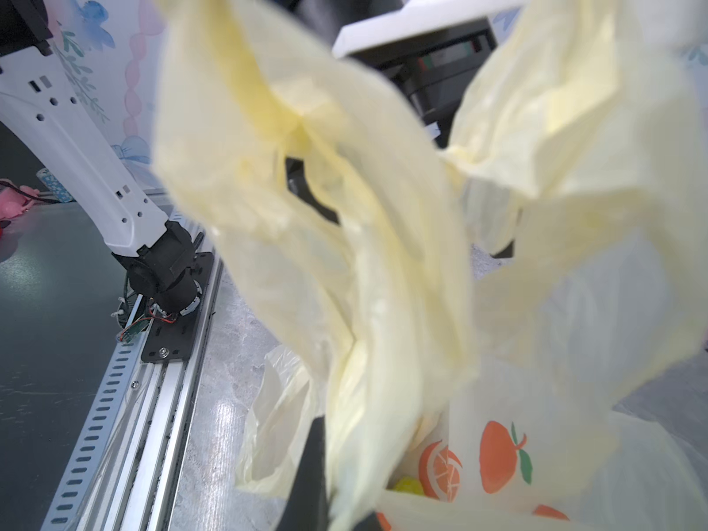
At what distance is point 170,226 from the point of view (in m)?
0.394

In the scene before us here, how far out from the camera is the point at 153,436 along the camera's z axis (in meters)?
0.360

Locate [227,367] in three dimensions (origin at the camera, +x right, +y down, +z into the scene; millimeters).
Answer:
(-185, 138, 419)

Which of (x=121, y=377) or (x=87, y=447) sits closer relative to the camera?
(x=87, y=447)

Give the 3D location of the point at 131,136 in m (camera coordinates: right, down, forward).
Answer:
(-0.464, -0.251, 0.588)

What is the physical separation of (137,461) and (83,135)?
1.164 ft

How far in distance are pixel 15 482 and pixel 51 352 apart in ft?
0.543

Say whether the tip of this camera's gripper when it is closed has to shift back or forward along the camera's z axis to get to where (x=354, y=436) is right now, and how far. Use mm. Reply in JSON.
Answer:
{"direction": "back", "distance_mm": 21}

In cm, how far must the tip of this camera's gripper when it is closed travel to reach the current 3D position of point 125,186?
37.0

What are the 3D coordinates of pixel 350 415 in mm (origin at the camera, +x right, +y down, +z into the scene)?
(-1, 36, 77)

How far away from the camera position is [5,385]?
1.293 ft

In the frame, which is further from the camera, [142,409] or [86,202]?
[142,409]

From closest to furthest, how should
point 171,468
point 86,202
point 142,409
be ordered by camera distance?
point 86,202
point 171,468
point 142,409

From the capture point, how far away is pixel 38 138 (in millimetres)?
250

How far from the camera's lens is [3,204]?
584 millimetres

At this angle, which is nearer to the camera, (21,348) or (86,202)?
(86,202)

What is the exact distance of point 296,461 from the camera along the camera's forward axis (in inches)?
12.02

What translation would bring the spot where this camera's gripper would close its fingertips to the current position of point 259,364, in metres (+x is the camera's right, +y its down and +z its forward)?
(-0.133, 0.083, 0.328)

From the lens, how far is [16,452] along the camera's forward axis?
0.347 meters

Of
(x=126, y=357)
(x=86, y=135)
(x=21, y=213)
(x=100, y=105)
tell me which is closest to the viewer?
(x=86, y=135)

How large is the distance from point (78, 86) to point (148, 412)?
0.559 meters

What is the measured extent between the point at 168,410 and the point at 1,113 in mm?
339

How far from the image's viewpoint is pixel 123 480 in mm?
333

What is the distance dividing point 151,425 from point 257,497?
0.168m

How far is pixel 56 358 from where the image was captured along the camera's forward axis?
42.0cm

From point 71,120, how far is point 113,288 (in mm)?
330

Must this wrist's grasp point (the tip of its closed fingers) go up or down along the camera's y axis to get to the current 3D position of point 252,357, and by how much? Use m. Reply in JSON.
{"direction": "down", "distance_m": 0.076}
